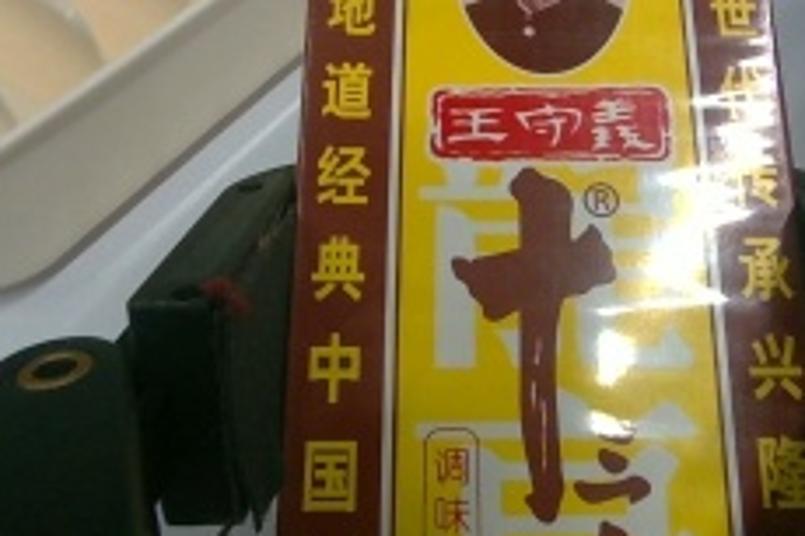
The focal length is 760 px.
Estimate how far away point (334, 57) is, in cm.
8.4
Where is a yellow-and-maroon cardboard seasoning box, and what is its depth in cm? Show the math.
Position in the image: (554, 411)
Opposite edges: (302, 203), (792, 203)
Span in the image = 792 - 302 = 490 px
True span ~ 5.2 cm
Depth = focal length * true span / span in the image = 760 * 5.2 / 490 = 8.1 cm
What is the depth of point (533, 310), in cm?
7.6
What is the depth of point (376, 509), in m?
0.070
